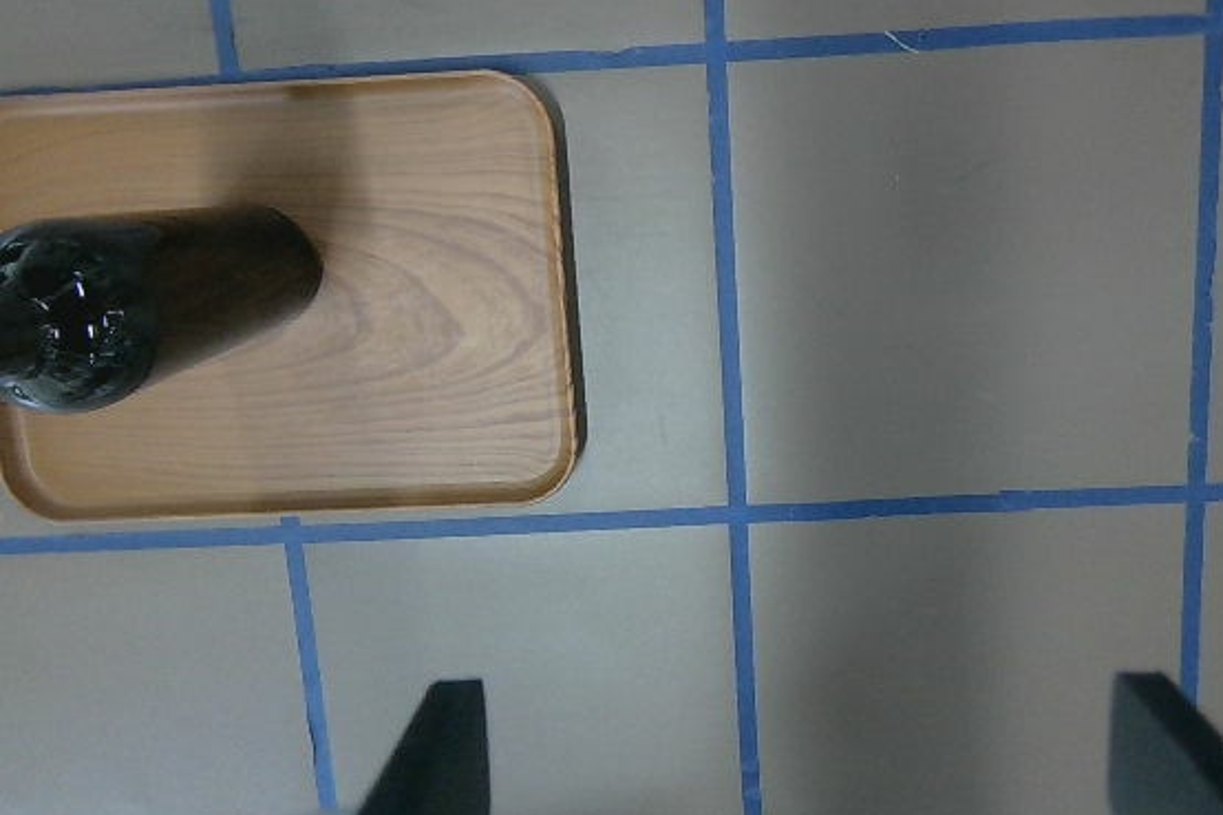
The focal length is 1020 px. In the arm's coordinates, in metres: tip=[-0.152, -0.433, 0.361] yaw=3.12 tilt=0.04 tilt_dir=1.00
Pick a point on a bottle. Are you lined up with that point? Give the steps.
Bottle: at (115, 303)
Going straight down, the gripper lands at: (755, 342)
Offset right in the picture ≈ -0.230 m
Offset up in the picture ≈ 0.044 m
Picture right, in the arm's axes = (cos(yaw), sin(yaw)) = (cos(3.12), sin(3.12)) = (-1.000, 0.022)
Picture up, in the arm's axes = (-sin(yaw), cos(yaw)) = (-0.022, -1.000)
Move = offset right × picture right + offset up × picture up = -0.230 × (-1.000, 0.022) + 0.044 × (-0.022, -1.000) = (0.229, -0.049) m
New position = tip + move = (-0.152, -0.433) + (0.229, -0.049) = (0.077, -0.482) m
Length of the move = √(0.229² + (-0.049)²) = 0.234 m
Lined up (within 0.02 m)? 0.234 ≥ 0.02, so no
